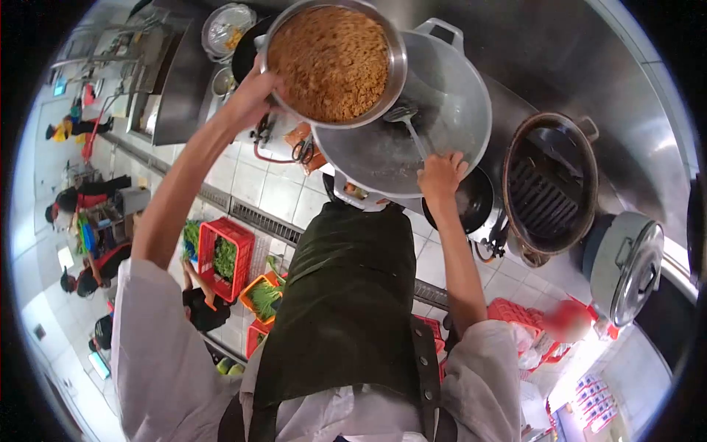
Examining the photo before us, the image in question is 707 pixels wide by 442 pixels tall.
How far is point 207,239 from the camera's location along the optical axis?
5.279 ft

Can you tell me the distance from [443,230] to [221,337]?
2825mm

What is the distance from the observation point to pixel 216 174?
1543mm

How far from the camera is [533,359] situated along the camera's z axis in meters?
1.227

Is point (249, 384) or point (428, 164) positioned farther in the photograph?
point (428, 164)

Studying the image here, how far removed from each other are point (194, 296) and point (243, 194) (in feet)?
3.130

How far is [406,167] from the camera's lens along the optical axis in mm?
578

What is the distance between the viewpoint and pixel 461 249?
38.4cm

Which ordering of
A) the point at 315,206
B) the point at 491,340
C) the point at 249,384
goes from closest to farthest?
the point at 249,384
the point at 491,340
the point at 315,206

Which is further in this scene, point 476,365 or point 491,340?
point 491,340

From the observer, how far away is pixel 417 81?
516 mm

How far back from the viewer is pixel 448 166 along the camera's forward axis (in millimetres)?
414

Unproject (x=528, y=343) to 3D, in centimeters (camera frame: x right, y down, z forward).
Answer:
(124.4, 83.2, 115.6)

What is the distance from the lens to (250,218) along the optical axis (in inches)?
66.15

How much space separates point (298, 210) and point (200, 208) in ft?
3.524

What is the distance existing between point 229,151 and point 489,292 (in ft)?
7.673

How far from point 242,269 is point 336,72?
172.2 cm

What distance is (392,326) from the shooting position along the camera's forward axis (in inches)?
11.21

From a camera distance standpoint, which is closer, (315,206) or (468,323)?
(468,323)

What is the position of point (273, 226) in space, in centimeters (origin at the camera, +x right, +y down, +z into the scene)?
(-67.2, -2.2, 169.1)

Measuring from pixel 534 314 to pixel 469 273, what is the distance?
64.75 inches

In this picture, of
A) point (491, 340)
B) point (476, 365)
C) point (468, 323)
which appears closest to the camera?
point (476, 365)

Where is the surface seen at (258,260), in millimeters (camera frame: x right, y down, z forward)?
(-854, 266, 1793)
